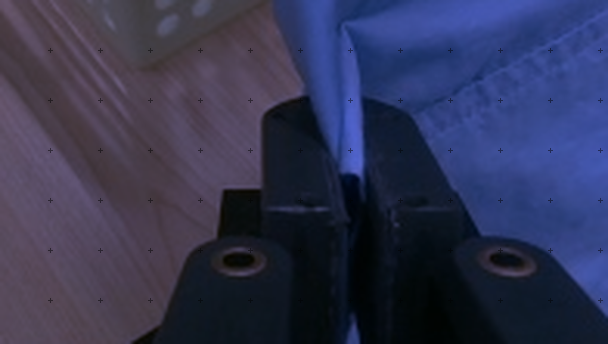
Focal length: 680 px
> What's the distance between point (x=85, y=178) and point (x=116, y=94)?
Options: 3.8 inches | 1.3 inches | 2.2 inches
1.3 inches
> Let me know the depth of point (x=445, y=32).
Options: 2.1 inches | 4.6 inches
4.6 inches
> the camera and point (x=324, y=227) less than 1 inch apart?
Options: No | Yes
No
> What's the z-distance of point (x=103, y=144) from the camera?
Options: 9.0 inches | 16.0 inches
9.0 inches
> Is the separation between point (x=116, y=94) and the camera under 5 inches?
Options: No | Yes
No
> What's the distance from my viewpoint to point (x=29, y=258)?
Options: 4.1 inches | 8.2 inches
8.2 inches
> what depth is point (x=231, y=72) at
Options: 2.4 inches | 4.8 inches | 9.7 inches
9.7 inches
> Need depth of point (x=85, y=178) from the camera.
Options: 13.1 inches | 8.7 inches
8.7 inches
